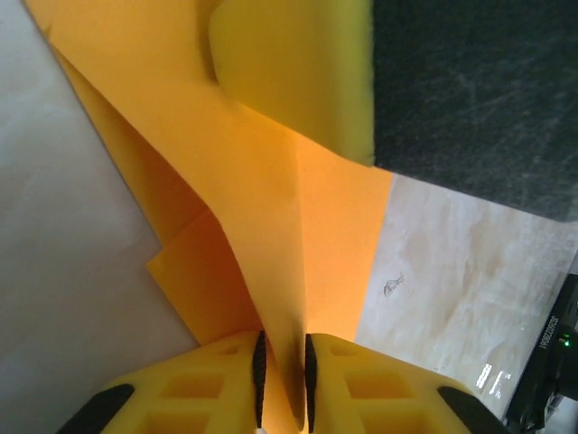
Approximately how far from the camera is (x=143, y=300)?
2.93 inches

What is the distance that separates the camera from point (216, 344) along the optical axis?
8.1 cm

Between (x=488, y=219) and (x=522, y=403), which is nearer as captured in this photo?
(x=488, y=219)

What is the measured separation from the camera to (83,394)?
6.9 cm

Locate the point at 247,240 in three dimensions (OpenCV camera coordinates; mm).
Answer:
(-9, 5, 85)

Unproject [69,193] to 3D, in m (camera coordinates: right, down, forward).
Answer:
(-0.038, -0.005, 0.063)

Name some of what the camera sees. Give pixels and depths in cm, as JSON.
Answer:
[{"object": "small dark scuff", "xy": [395, 286], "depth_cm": 14.2}, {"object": "paper", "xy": [263, 200], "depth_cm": 8.8}]

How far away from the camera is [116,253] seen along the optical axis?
6.9 cm

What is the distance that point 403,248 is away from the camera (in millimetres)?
142

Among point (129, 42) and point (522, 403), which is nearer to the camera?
point (129, 42)

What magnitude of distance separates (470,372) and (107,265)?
22.8cm

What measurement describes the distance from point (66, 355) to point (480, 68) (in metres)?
0.08

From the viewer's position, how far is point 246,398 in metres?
0.06

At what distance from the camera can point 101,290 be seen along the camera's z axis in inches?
2.70

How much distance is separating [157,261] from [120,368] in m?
0.02

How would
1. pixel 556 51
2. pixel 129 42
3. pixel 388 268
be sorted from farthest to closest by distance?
pixel 388 268 > pixel 129 42 > pixel 556 51

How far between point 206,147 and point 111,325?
41mm

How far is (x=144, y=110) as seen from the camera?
0.07 m
